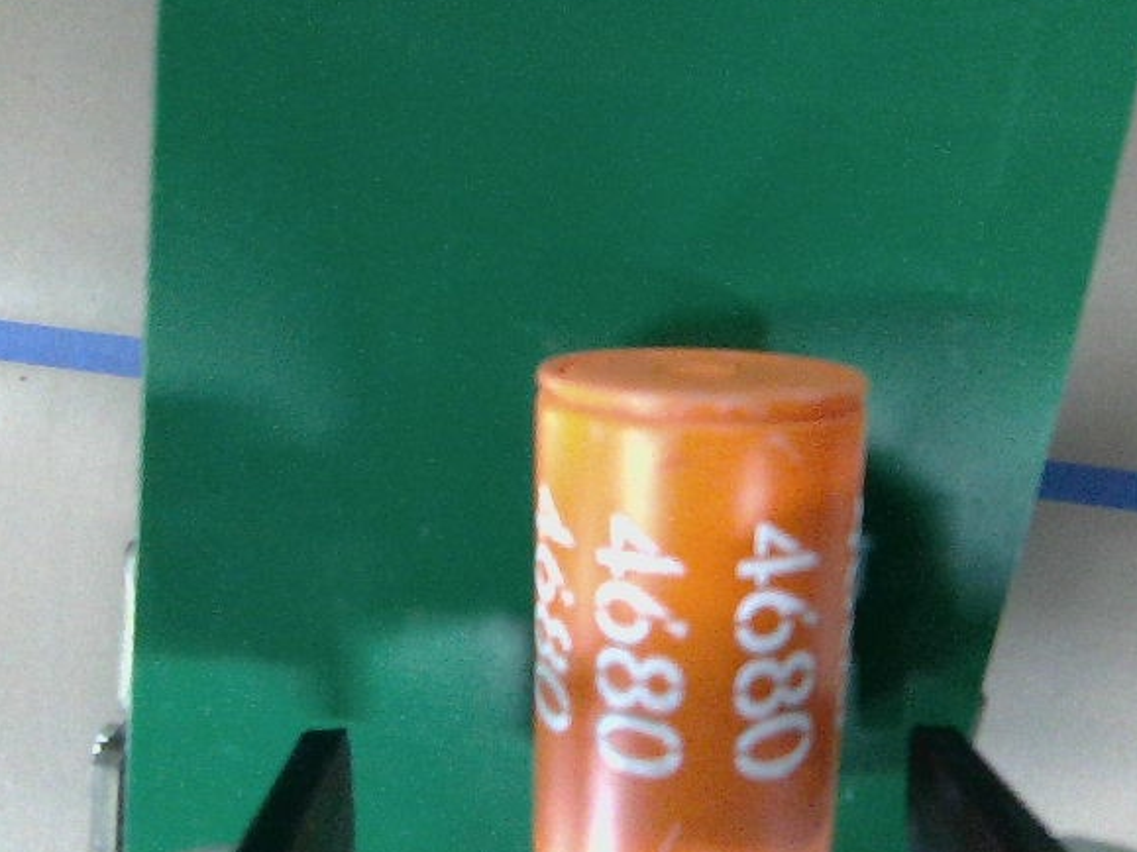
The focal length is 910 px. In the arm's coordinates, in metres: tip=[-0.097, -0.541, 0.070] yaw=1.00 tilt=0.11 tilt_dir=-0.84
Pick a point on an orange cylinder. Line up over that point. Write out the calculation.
Orange cylinder: pixel (698, 607)
Where the gripper would land: (632, 736)
Gap right in the picture ≈ 0.006 m
Gap up in the picture ≈ 0.042 m
Picture right, in the arm's axes = (cos(yaw), sin(yaw)) = (cos(1.00), sin(1.00)) = (0.540, 0.841)
Picture up, in the arm's axes = (-sin(yaw), cos(yaw)) = (-0.841, 0.540)
Move = gap right × picture right + gap up × picture up = 0.006 × (0.540, 0.841) + 0.042 × (-0.841, 0.540) = (-0.032, 0.028) m
New position = tip + move = (-0.097, -0.541) + (-0.032, 0.028) = (-0.129, -0.513) m
Distance to move = √((-0.032)² + 0.028²) = 0.043 m
Lined up already (within 0.02 m)? 0.043 ≥ 0.02, so no
